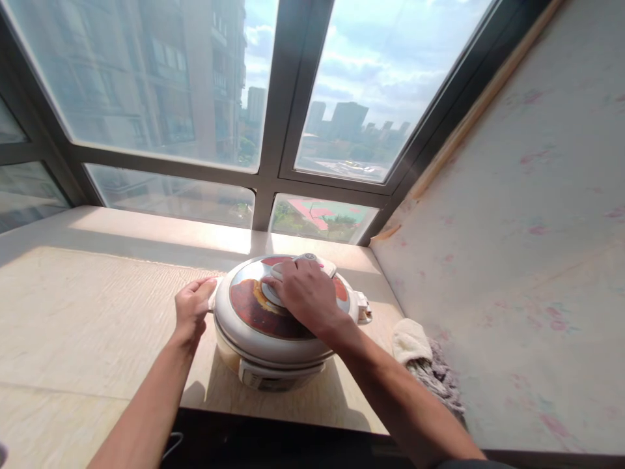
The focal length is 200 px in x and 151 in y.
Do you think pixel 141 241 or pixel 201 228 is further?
pixel 201 228

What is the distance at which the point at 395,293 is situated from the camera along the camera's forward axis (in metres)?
0.74

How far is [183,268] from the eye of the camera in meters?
0.62

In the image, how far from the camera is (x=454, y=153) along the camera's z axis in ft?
2.08

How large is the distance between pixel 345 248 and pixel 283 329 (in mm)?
702

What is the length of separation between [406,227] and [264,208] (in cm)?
55.9

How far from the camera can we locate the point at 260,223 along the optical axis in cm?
91.1

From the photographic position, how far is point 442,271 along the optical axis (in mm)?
582

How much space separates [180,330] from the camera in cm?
28.8

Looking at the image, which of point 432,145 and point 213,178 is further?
point 213,178

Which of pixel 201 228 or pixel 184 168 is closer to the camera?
pixel 184 168

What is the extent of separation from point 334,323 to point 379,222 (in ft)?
2.42

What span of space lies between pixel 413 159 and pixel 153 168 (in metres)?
0.99

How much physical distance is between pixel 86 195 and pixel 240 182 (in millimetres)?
730

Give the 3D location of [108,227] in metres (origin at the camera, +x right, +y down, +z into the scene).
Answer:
(-0.824, -0.041, 0.729)

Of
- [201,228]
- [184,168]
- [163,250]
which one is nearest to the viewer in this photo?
[163,250]

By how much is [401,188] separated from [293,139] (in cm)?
45.1

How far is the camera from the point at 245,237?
0.85 meters

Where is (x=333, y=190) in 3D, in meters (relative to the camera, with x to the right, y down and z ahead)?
(0.079, -0.227, 0.807)

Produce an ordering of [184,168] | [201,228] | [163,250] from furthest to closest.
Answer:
[201,228]
[184,168]
[163,250]

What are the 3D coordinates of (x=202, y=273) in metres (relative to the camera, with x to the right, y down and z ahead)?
(-0.362, 0.172, 0.626)

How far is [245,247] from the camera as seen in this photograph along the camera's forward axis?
0.77 m

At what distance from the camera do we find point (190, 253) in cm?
67.5
